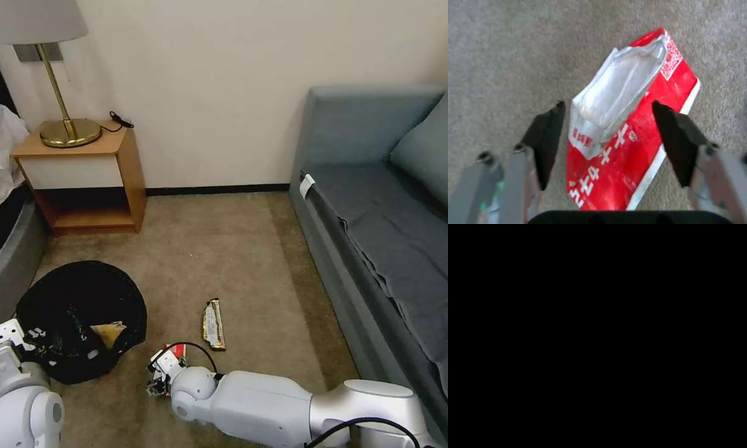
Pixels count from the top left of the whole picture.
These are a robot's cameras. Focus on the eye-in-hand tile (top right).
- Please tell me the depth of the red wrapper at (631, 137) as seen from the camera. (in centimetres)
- 14.9 centimetres
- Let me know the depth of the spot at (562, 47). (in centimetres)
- 17.5 centimetres
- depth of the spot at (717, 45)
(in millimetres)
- 184 millimetres
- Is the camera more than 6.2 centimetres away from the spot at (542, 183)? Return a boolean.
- true
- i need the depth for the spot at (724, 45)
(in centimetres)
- 18.5 centimetres
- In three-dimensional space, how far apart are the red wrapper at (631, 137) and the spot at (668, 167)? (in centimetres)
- 4.9 centimetres
